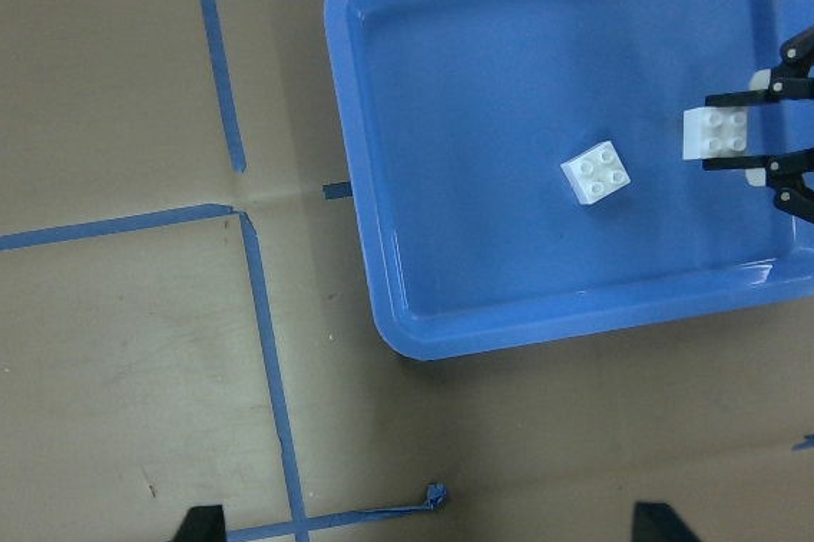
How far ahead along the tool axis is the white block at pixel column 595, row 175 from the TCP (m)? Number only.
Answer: 0.302
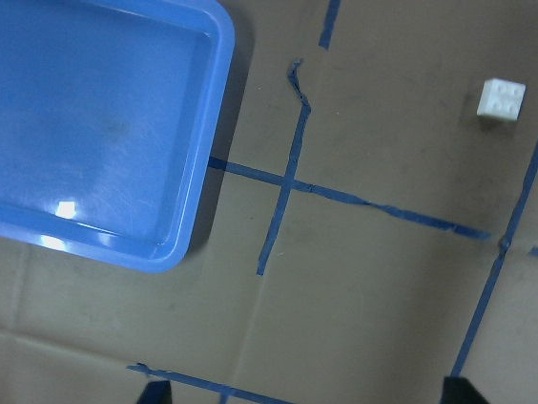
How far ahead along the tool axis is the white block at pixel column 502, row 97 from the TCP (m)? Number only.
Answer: 0.277
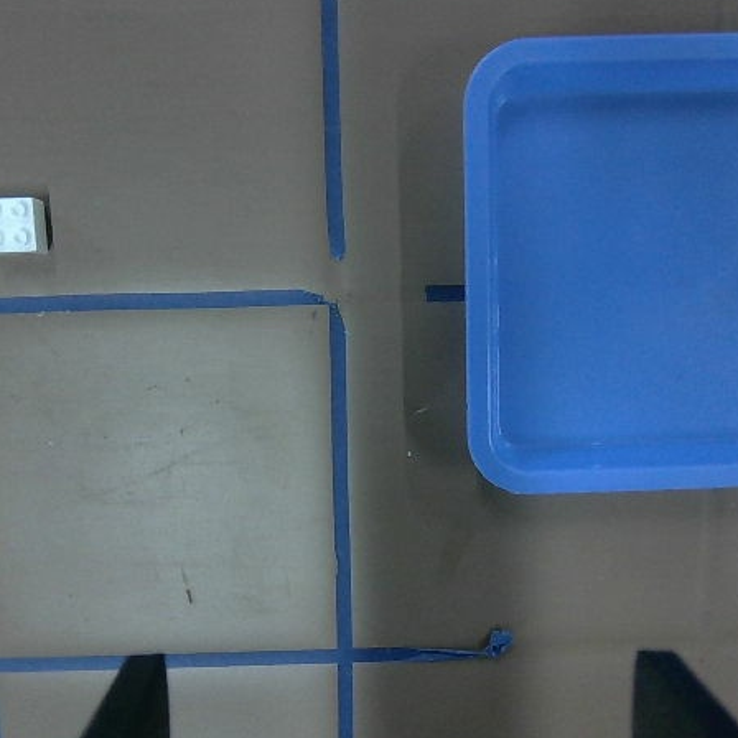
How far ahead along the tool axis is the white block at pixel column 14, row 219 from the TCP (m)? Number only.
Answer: 0.312
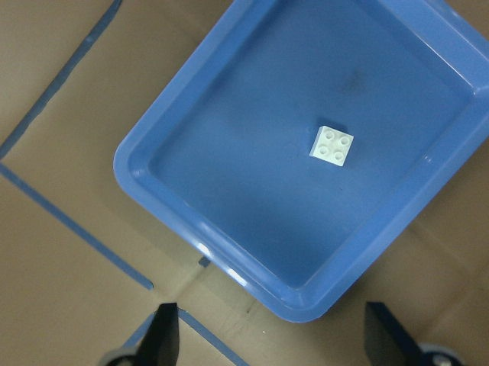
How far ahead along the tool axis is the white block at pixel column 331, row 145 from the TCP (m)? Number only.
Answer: 0.200
